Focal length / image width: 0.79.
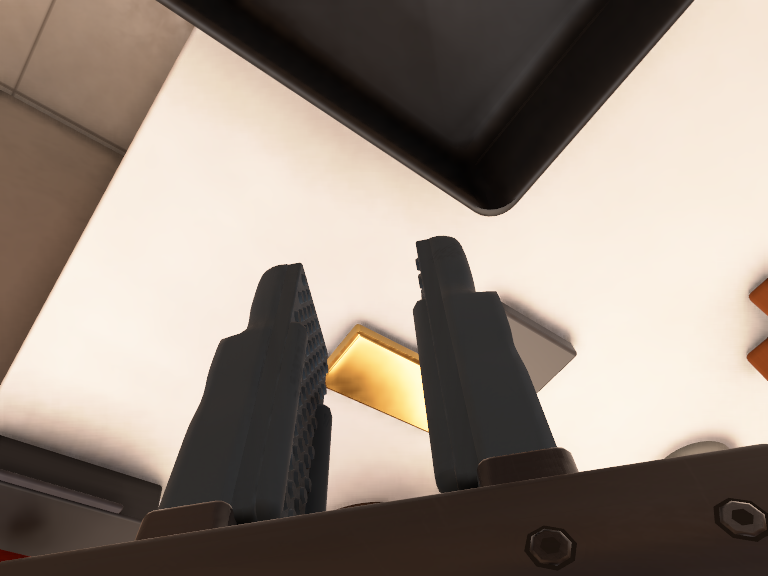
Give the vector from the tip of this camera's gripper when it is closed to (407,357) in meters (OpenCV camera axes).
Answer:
(0.015, 0.029, 0.130)

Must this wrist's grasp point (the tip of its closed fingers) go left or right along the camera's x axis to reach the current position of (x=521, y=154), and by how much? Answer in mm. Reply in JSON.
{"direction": "right", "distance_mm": 50}

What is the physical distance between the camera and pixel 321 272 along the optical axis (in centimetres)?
26.1

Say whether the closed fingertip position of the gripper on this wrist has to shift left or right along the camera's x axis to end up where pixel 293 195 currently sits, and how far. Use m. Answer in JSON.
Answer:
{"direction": "left", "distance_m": 0.032}

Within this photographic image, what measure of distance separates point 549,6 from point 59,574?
0.704ft

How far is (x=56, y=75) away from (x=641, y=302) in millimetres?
1045

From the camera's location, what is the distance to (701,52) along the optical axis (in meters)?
0.23

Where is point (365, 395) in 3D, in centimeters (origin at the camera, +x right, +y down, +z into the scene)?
(-0.9, 5.1, 29.3)

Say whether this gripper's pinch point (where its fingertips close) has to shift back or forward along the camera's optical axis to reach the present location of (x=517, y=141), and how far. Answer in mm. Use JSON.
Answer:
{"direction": "forward", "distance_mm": 60}

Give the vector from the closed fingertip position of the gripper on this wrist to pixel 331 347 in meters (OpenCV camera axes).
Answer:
(-0.021, 0.025, 0.131)

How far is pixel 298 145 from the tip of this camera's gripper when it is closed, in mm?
98

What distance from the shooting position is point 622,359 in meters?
0.32

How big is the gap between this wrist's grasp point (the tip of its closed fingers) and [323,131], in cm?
9.8

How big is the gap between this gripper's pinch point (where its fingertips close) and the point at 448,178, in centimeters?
6.6

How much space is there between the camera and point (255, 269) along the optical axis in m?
0.26

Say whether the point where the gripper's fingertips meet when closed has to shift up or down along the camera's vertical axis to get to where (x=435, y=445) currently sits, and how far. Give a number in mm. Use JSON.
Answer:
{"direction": "down", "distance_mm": 20}

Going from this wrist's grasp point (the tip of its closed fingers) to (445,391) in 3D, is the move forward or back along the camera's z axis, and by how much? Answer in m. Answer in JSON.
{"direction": "back", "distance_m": 0.058}

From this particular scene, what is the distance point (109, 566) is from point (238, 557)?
0.048 ft

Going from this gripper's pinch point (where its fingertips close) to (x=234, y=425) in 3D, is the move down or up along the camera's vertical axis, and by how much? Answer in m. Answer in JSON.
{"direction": "down", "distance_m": 0.019}

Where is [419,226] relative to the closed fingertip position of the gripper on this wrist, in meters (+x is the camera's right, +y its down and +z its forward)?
(0.018, -0.029, 0.102)
